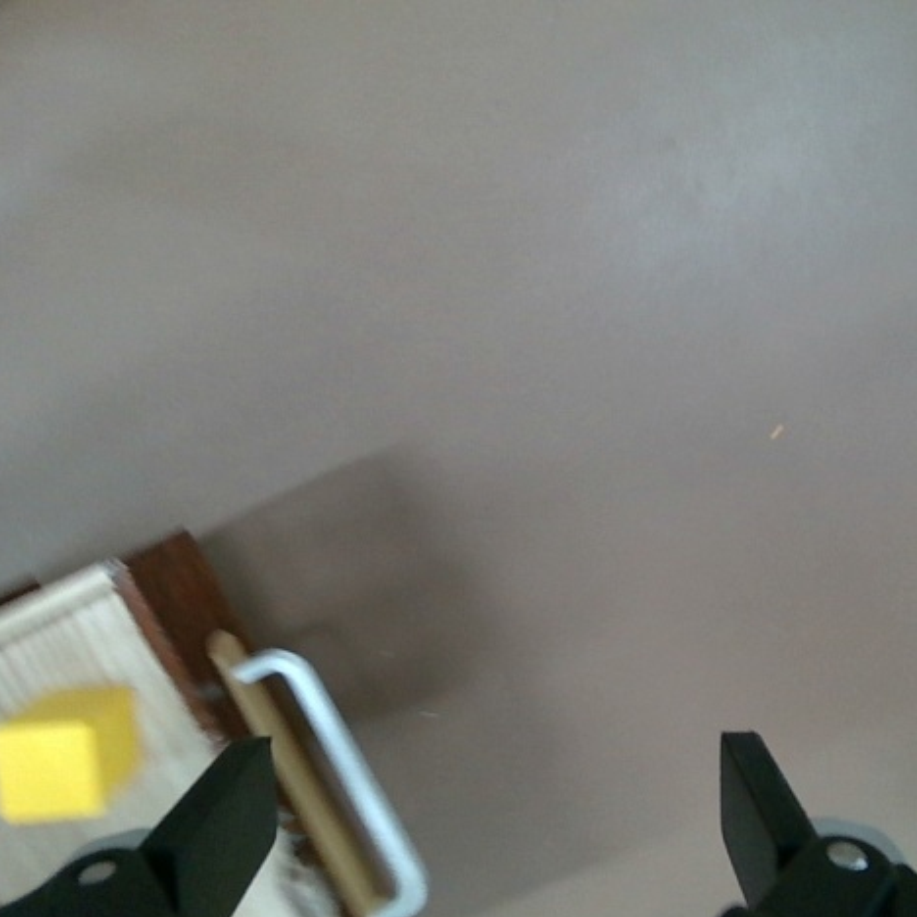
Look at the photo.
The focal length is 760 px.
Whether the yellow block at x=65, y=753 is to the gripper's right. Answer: No
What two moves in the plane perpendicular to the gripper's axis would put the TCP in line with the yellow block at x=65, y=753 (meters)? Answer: Left 0.229 meters and down 0.105 meters
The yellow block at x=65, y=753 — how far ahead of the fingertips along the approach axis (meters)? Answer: 0.204 meters
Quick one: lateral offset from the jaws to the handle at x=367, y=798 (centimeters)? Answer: Left 8.5 centimeters
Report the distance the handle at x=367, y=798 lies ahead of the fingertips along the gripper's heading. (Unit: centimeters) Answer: 23.2 centimeters
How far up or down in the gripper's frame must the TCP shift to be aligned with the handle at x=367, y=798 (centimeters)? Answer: Down 14.5 centimeters
